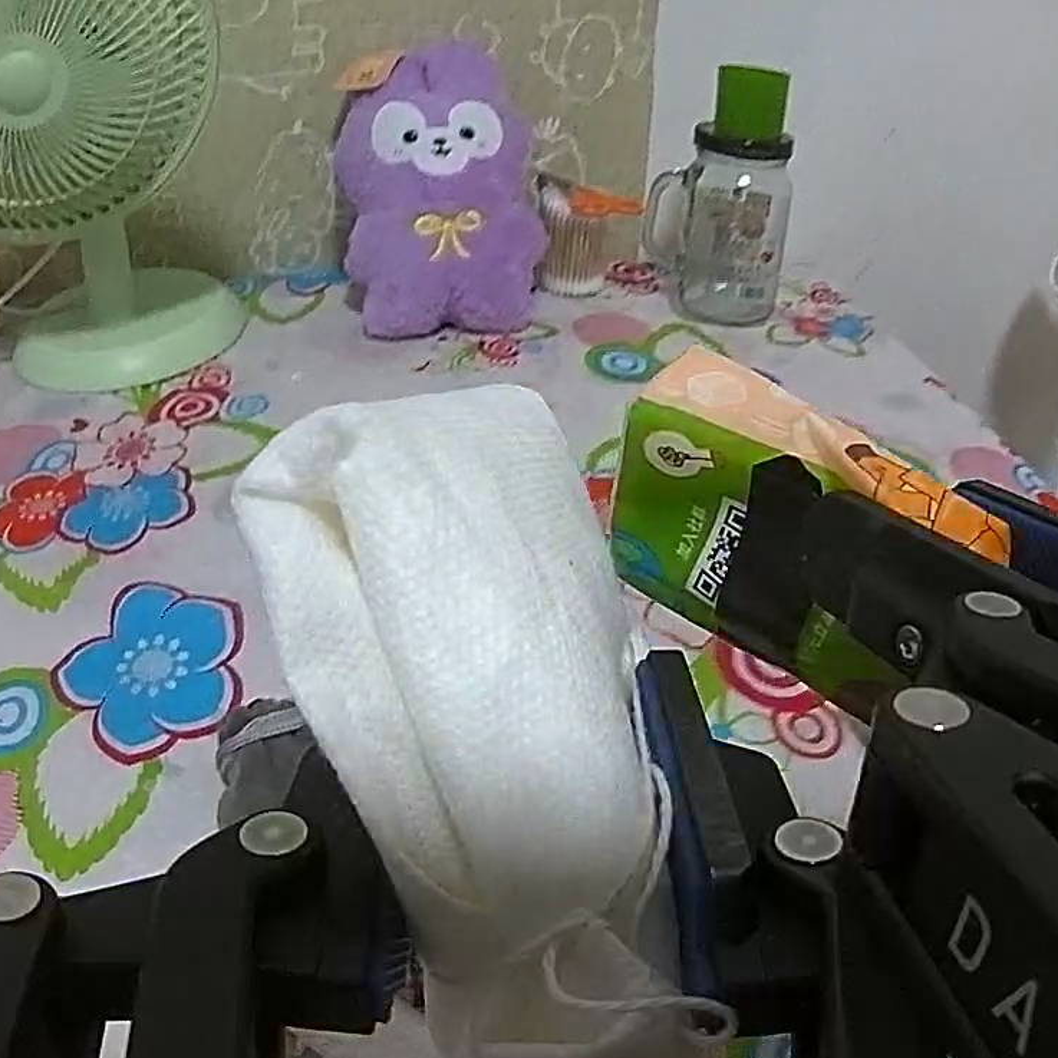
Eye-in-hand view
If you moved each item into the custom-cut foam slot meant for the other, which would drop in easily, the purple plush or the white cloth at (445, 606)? the white cloth
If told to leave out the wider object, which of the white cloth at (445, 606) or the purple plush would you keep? the white cloth
